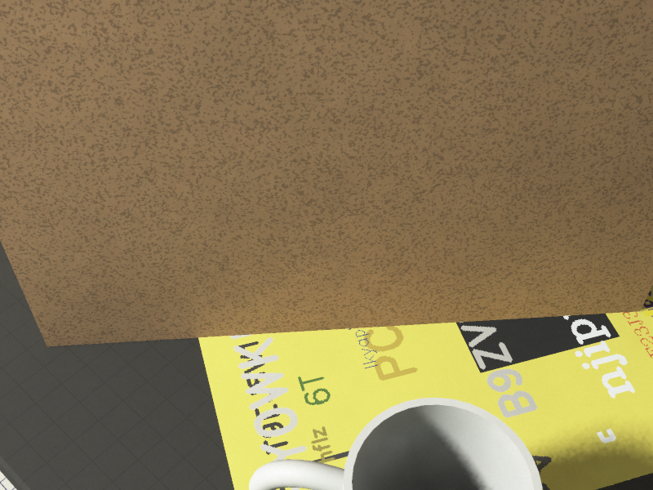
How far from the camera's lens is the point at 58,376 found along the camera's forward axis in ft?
1.33

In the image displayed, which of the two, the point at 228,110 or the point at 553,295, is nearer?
the point at 228,110

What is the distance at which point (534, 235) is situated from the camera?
0.38m

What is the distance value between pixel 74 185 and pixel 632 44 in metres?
0.22

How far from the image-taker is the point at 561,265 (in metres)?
0.40

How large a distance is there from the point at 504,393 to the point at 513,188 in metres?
0.10

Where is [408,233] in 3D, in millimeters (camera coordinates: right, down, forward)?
(36, -5, 372)

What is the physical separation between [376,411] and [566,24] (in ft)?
0.63

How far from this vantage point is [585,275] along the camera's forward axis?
404mm

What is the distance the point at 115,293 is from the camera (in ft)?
1.27

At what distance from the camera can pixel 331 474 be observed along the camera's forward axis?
0.30 meters

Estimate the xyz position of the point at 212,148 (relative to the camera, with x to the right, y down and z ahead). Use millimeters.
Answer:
(-44, -37, 325)

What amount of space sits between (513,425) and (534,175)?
11.9 centimetres

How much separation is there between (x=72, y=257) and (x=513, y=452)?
202 mm

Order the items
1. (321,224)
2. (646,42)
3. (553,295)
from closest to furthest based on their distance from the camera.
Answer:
1. (646,42)
2. (321,224)
3. (553,295)

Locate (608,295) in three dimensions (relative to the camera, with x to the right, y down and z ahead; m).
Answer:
(0.140, 0.025, 0.418)

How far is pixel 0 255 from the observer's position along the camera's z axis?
1.491 feet

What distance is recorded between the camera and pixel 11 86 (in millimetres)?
296

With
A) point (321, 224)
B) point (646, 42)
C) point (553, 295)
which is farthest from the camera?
point (553, 295)

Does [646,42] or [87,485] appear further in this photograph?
[87,485]

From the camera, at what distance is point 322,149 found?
330 mm

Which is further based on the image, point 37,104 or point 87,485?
point 87,485

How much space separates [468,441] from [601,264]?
5.00 inches
